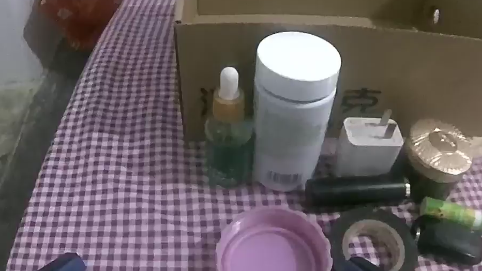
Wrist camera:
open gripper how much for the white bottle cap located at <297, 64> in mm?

48

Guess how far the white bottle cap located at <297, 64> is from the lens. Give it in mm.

225

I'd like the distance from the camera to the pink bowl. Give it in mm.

259

